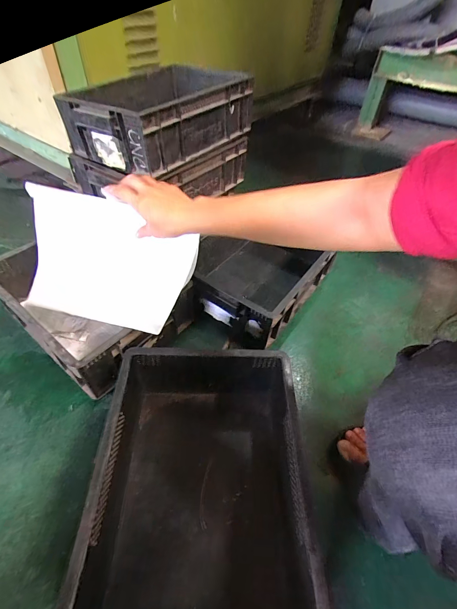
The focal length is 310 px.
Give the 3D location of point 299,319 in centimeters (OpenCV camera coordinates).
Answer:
(15.0, 3.2, 66.7)

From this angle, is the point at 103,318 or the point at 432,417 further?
the point at 103,318

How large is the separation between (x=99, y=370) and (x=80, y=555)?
0.25 metres

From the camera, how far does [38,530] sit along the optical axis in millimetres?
416

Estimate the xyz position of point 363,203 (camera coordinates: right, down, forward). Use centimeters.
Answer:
(13.9, -10.5, 32.4)

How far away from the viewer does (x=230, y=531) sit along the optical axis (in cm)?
42.1

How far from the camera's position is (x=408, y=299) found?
0.73 meters

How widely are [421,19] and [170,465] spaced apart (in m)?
1.72

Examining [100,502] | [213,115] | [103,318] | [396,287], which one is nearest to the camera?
[100,502]

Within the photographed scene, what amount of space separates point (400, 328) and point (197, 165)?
558 millimetres

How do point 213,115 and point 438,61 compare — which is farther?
point 438,61

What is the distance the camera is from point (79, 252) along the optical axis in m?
0.54

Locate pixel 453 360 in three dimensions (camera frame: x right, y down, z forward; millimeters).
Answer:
(124, 31, 173)

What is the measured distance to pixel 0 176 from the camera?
108.1 centimetres

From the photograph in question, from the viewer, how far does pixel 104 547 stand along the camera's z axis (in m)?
0.40

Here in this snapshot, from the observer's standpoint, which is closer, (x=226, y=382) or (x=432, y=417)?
(x=432, y=417)

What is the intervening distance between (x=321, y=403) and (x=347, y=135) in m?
1.48

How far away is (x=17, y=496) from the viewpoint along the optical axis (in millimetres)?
442

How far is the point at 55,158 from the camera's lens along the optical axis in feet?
2.68

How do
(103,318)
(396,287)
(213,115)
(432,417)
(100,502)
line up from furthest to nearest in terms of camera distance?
(396,287) > (213,115) > (103,318) > (100,502) > (432,417)

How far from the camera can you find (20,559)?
39.3 cm

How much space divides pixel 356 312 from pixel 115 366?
521 mm

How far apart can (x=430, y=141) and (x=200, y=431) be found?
1.81m
